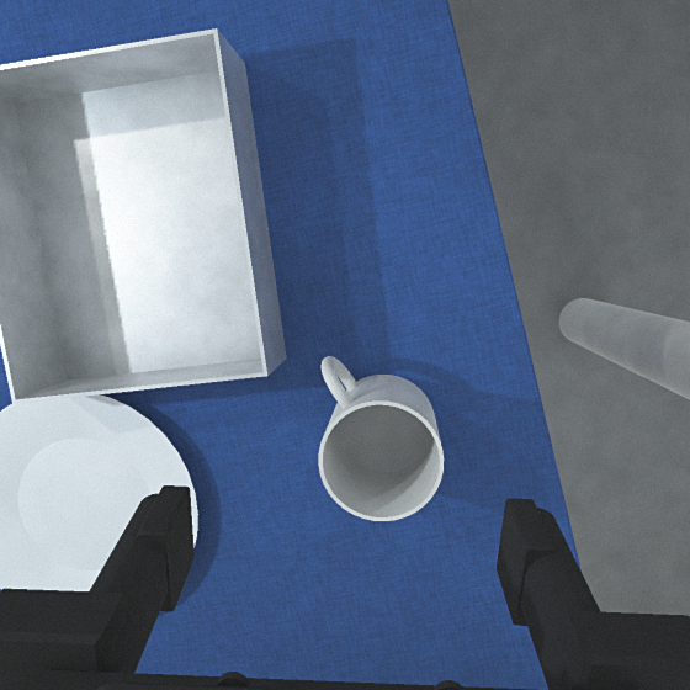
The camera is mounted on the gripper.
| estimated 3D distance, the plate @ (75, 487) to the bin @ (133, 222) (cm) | 25.1 |
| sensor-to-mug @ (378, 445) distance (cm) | 54.4 |
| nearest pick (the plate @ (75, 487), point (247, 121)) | point (247, 121) |
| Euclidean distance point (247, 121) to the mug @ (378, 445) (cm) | 29.3 |
